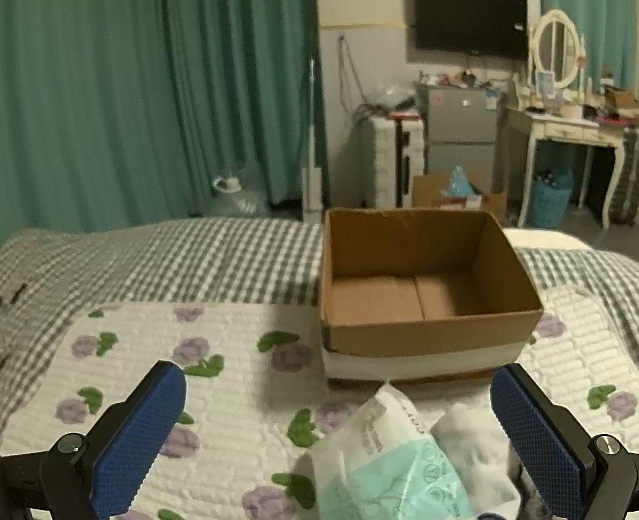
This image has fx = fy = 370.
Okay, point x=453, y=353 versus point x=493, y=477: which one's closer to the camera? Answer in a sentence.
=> Looking at point x=453, y=353 and point x=493, y=477, what sits nearer the lens is point x=493, y=477.
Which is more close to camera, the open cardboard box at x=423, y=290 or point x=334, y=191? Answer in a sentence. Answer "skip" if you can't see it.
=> From the camera's viewpoint, the closer of the open cardboard box at x=423, y=290 and point x=334, y=191 is the open cardboard box at x=423, y=290.
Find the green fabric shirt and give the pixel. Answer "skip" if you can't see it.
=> skip
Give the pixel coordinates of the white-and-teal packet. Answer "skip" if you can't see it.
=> x=392, y=502
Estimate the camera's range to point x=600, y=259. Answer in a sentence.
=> The z-distance from the camera to point x=600, y=259 is 0.479 m.
